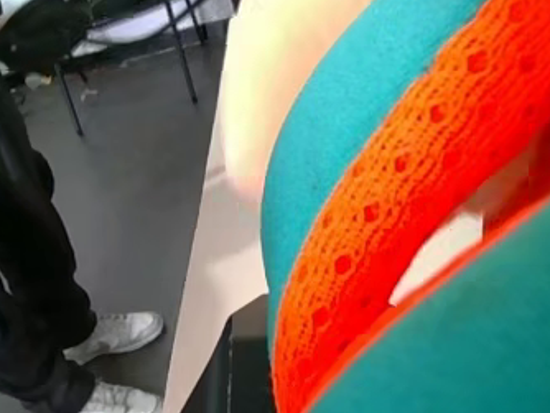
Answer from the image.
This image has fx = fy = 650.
Question: Straight-line distance, the point at (376, 397) to the point at (318, 120)? Give it in inches. Spell it out.
Answer: One inch.

Question: Straight-line distance, the point at (404, 341) to the point at (466, 41)? Give it in inches. Spell it out.
Answer: One inch.

Question: From this vantage point, how far off is the point at (404, 341)? Give it in inches. Spell it out.
Answer: Two inches.

Question: Depth of the point at (376, 397) from the viewer? Give it in inches. Spell it out.
Answer: Two inches.

Question: Please tell me the depth of the point at (399, 53) as seen from the camera. Give it in inches. Spell it out.
Answer: Two inches.

